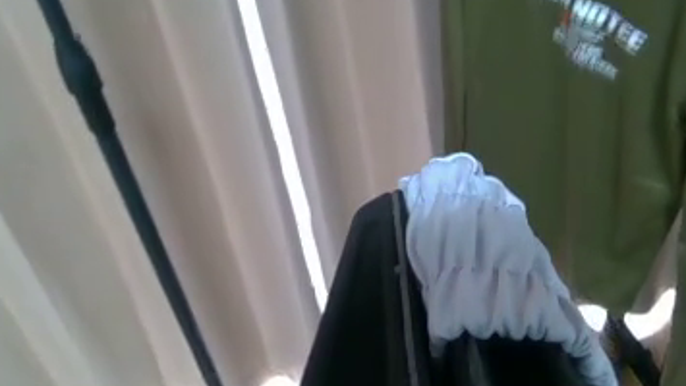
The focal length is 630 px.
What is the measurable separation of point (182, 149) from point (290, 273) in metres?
0.276

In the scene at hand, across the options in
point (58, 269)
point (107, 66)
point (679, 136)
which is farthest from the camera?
point (58, 269)

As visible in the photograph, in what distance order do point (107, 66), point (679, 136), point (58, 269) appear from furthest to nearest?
point (58, 269), point (107, 66), point (679, 136)

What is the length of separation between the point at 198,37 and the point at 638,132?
0.544m

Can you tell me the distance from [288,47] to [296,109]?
3.52 inches

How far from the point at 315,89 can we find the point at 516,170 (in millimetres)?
299

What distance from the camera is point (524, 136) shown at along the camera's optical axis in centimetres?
83.6

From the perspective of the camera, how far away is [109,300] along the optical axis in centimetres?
106.0

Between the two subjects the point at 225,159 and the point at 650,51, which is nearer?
the point at 650,51

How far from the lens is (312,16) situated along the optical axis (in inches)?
32.83

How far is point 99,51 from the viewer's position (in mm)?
797

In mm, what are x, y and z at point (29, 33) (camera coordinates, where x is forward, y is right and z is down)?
(782, -373, -188)

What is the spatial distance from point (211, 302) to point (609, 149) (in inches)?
27.04

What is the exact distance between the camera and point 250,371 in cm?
121.7

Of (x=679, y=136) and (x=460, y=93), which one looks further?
(x=460, y=93)

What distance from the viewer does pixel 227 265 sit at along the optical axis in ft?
3.487

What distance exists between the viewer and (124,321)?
1.096 metres

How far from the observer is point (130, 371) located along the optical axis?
45.52 inches

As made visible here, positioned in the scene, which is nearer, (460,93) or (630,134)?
(630,134)

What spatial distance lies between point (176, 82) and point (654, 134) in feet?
1.942

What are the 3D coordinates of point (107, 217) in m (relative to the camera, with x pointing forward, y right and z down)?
(0.954, -0.351, 0.037)

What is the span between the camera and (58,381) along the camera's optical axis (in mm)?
1156

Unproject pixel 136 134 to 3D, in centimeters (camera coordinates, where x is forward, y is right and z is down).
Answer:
(87.1, -27.9, -7.8)
